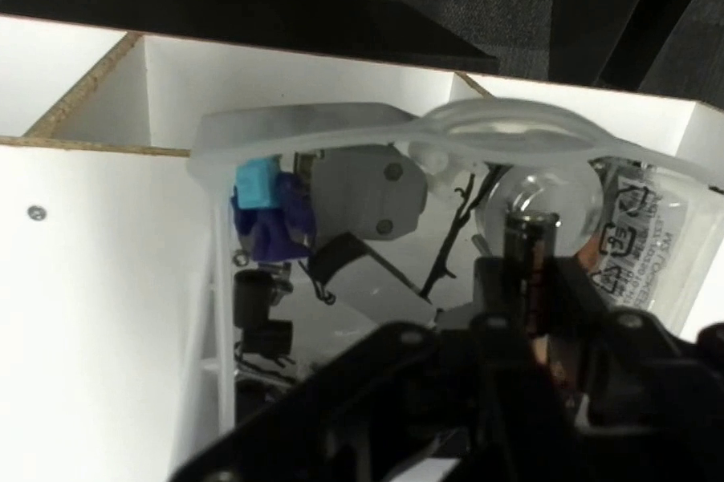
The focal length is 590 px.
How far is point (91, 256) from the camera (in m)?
0.29
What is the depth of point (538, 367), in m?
0.10
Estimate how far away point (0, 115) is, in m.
0.51
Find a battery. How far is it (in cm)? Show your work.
Pixel: (530, 225)
Endpoints: (504, 270), (547, 275)
Size in pixels = sqrt((547 - 504)^2 + (275 - 270)^2) = 43 px
True size ≈ 1.2 cm
Depth = focal length * true size / size in pixels = 590 * 1.2 / 43 = 16.5 cm
